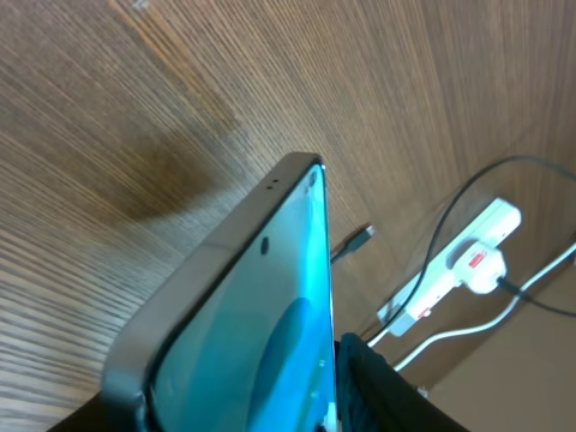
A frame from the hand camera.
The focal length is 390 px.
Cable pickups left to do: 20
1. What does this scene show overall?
A device with a shiny blue-green face and a grey edge is close to the camera above a brown wood-grain surface. Cables and a white power strip lie off to the right, and dark gripper parts show at the bottom edge.
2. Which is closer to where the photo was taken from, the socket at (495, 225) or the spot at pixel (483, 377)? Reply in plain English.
Closer: the socket at (495, 225)
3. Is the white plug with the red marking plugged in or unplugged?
Plugged in
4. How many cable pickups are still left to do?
There are 20 cable pickups left to do.
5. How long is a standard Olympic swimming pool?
50 metres
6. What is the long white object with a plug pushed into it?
A power strip
